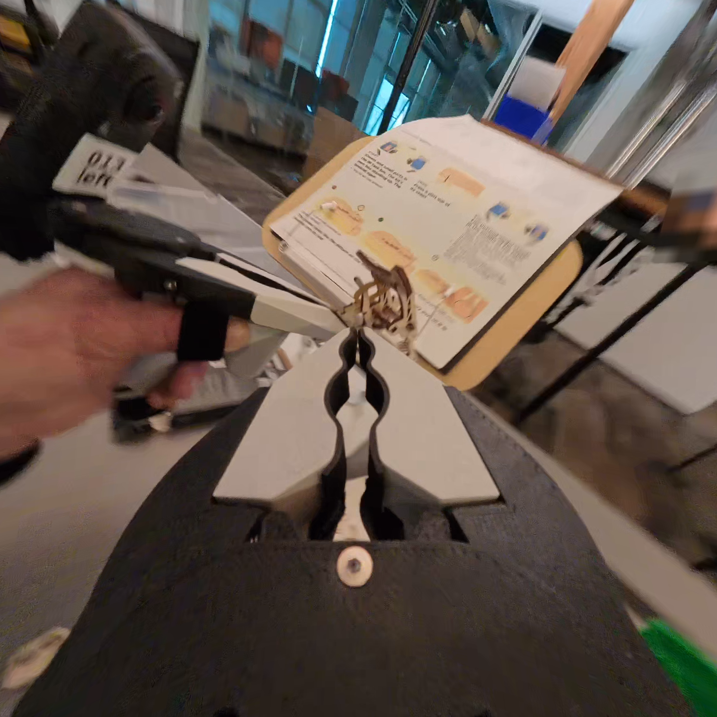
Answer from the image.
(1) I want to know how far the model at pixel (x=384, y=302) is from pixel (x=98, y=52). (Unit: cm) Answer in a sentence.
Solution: The distance is about 15.7 cm.
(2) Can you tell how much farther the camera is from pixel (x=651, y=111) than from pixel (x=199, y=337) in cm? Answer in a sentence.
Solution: That's about 278.2 cm.
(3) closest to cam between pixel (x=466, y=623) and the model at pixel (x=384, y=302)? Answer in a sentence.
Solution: Pretty sure it's pixel (x=466, y=623).
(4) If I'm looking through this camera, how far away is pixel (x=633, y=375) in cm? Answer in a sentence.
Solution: The depth is 369.8 cm.
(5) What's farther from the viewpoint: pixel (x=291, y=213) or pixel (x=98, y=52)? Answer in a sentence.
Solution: It would be pixel (x=291, y=213).
